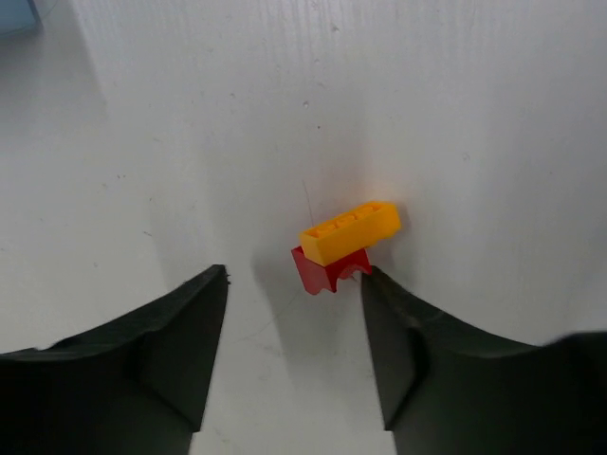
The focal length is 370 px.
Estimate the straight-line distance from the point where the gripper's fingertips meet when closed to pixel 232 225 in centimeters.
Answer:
3.5

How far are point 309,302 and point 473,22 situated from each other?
0.12 meters

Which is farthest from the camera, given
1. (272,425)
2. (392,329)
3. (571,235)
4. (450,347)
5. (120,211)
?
(272,425)

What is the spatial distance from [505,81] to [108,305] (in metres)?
0.22

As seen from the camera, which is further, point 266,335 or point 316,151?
point 266,335

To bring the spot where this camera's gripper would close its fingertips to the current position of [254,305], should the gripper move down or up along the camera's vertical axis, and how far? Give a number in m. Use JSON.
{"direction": "down", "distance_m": 0.019}

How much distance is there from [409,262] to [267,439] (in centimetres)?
15.3

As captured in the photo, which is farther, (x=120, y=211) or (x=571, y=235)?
(x=120, y=211)

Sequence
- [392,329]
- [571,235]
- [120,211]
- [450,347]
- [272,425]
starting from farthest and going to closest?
[272,425], [120,211], [571,235], [392,329], [450,347]

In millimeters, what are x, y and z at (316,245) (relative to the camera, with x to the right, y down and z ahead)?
(3, 4, 121)

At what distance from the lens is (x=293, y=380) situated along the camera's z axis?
0.640 feet

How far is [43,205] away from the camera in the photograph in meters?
0.19

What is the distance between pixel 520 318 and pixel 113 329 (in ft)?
0.46

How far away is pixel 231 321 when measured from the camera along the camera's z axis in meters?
0.19

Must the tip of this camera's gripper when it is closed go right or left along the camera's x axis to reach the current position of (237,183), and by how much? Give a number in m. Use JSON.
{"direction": "left", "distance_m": 0.022}

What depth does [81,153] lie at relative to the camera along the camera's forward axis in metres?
0.17

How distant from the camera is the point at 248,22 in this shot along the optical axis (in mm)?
124

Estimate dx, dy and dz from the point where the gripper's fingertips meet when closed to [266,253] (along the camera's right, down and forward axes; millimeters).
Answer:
(-11, -7, 14)

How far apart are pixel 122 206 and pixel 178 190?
0.04m

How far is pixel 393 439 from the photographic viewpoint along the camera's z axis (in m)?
0.10

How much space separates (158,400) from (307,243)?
6.6cm

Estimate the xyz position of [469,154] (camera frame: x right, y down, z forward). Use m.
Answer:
(0.054, -0.026, 0.122)

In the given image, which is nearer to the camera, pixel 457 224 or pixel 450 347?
pixel 450 347

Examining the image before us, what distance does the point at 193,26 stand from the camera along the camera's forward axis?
5.11 inches

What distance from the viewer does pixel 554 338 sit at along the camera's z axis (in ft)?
0.47

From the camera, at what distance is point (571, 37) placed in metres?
0.10

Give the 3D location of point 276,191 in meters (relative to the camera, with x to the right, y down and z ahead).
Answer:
(-0.012, -0.017, 0.149)
